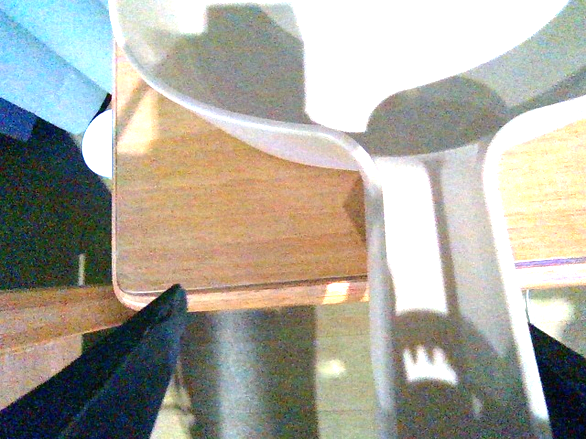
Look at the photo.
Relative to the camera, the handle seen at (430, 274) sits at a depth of 9.3 cm.
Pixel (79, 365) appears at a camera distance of 7.0 cm.
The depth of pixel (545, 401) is 7.3 cm.
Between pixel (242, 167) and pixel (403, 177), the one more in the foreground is pixel (403, 177).
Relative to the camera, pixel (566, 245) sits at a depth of 14.3 cm.
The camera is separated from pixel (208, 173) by 18.1 cm.
